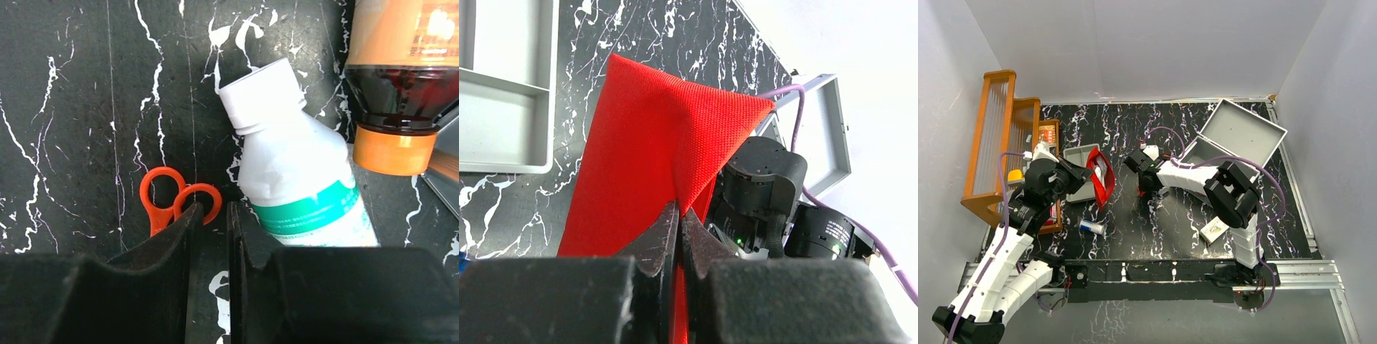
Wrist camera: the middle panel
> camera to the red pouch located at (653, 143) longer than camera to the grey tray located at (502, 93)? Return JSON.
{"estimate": false}
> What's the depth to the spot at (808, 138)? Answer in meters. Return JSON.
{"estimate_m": 0.616}
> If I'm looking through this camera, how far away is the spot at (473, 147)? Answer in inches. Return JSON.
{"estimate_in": 10.6}
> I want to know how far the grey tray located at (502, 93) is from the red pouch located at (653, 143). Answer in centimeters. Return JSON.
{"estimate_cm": 22.7}
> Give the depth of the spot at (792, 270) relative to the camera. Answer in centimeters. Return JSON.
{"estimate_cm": 3.3}
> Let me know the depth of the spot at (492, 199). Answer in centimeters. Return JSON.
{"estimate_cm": 28.3}
